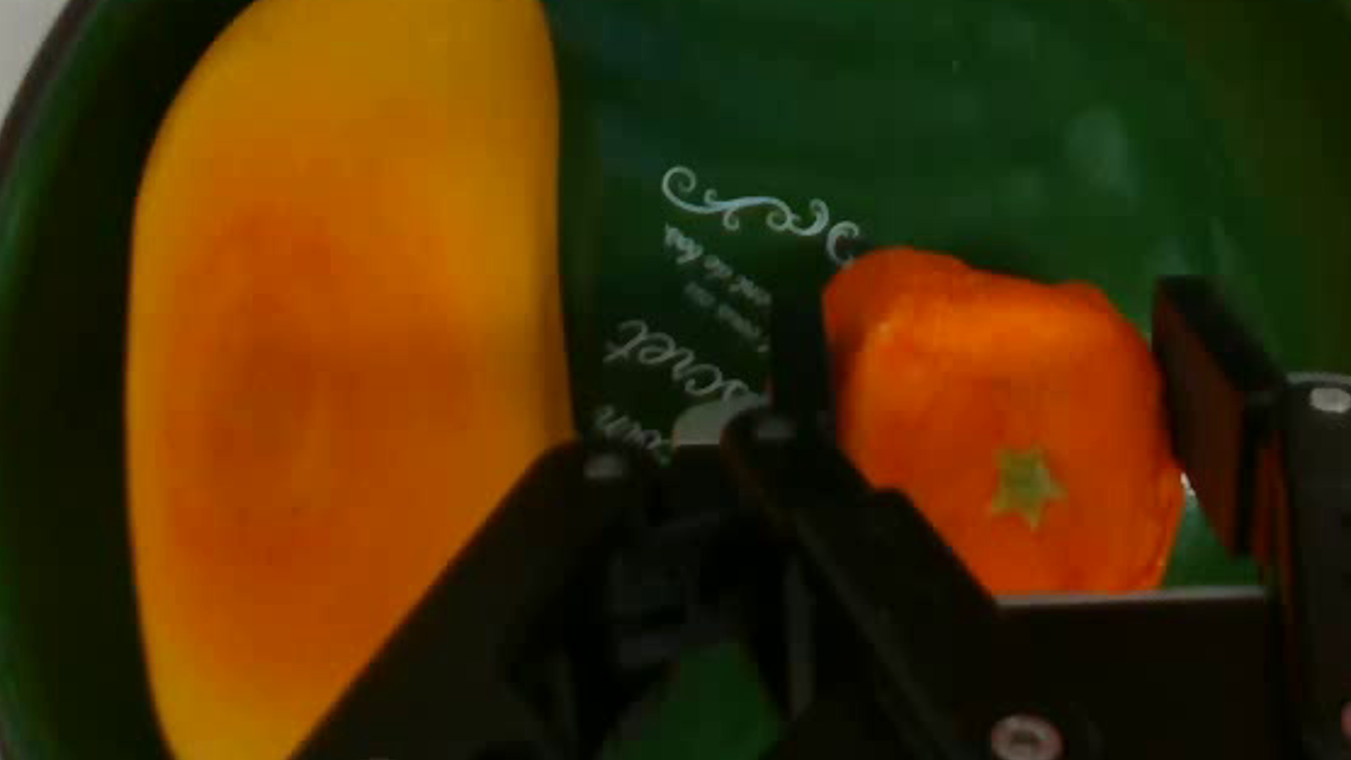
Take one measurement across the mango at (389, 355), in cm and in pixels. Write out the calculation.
True size ≈ 5.6 cm
Edges: (126, 368), (563, 347)
Apparent size = sqrt((563 - 126)^2 + (368 - 347)^2) = 438 px
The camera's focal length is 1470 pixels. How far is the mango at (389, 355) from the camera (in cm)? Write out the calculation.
Distance = focal length * true size / apparent size = 1470 * 5.6 / 438 = 18.8 cm
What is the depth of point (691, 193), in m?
0.236
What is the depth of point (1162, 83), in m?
0.232
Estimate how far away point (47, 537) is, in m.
0.214
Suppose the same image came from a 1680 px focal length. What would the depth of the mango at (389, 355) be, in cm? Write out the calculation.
Distance = focal length * true size / apparent size = 1680 * 5.6 / 438 = 21.5 cm
